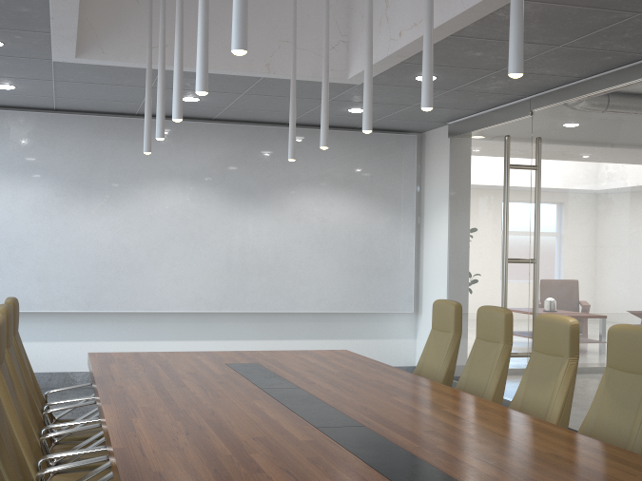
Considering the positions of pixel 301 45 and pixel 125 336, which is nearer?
pixel 301 45

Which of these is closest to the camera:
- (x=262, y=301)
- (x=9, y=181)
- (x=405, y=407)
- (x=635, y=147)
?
(x=405, y=407)

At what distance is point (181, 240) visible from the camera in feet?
35.5

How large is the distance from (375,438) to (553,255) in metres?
5.21

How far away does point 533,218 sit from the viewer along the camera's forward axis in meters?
9.10

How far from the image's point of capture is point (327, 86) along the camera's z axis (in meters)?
6.87

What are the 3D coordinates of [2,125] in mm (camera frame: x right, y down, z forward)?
(-3890, -1400, 10169)

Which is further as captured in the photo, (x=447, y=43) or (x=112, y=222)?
(x=112, y=222)

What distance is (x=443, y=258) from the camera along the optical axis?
1123 cm

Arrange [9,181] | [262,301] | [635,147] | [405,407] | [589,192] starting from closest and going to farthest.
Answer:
[405,407] → [635,147] → [589,192] → [9,181] → [262,301]

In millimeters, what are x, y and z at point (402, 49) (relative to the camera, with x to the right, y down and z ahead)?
(683, -1596, 7103)

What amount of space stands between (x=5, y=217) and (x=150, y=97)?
3.74 metres

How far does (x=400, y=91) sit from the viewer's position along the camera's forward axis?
8988 millimetres

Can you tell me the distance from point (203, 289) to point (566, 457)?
25.0 ft

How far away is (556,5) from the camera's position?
5.84 meters

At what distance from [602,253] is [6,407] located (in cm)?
563

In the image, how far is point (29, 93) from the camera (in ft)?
30.8

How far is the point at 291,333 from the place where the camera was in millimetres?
11455

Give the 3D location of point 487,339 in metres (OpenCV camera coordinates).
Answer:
(1.24, 0.74, 6.33)

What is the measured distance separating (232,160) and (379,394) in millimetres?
6240

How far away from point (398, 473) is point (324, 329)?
8208 mm

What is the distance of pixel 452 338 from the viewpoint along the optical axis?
6885 mm

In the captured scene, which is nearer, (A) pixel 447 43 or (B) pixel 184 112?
(A) pixel 447 43
